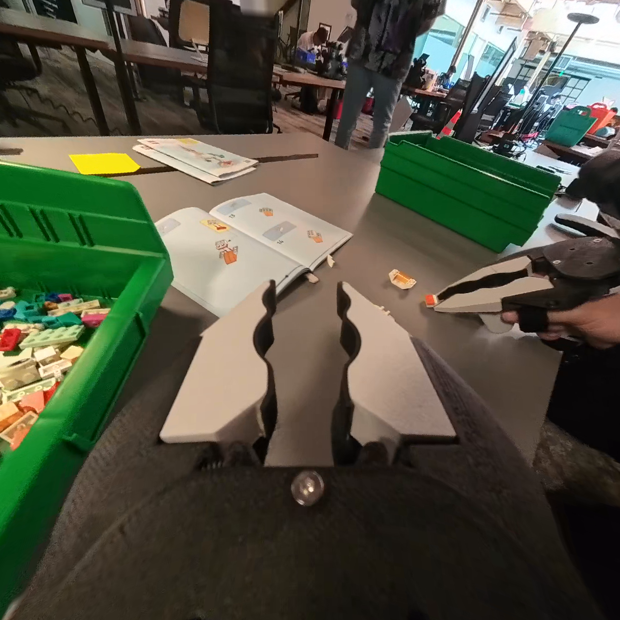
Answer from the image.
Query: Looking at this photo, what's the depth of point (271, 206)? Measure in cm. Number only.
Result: 40.4
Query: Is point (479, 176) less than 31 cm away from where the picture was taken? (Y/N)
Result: N
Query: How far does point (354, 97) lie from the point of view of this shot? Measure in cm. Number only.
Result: 230.6
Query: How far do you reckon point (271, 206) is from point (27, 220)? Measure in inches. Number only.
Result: 11.0
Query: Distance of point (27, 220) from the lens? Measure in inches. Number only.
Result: 7.2
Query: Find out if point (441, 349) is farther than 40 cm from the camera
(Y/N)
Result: N
